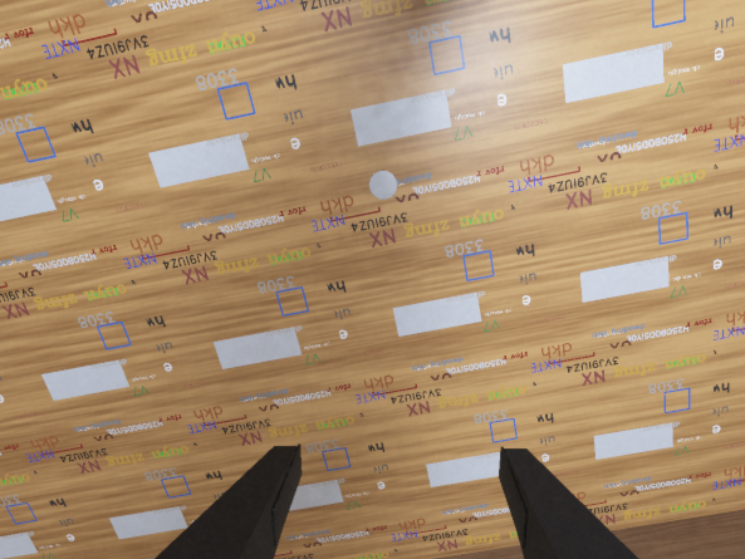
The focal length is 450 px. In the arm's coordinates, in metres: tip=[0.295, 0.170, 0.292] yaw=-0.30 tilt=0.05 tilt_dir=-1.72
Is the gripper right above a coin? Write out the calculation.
Coin: at (383, 185)
Where the gripper would land: (400, 268)
Gap right in the image ≈ -0.015 m
Gap up in the image ≈ 0.074 m
Image right, in the arm's axes = (cos(yaw), sin(yaw)) = (cos(-0.30), sin(-0.30)) = (0.955, -0.296)
Image up, in the arm's axes = (-sin(yaw), cos(yaw)) = (0.296, 0.955)
Move = gap right · image right + gap up · image up = -0.015 · (0.955, -0.296) + 0.074 · (0.296, 0.955) = (0.008, 0.075) m
New position = tip + move = (0.295, 0.170) + (0.008, 0.075) = (0.303, 0.245) m
Length of the move = √(0.008² + 0.075²) = 0.075 m
Lined up (within 0.02 m)? 0.075 ≥ 0.02, so no
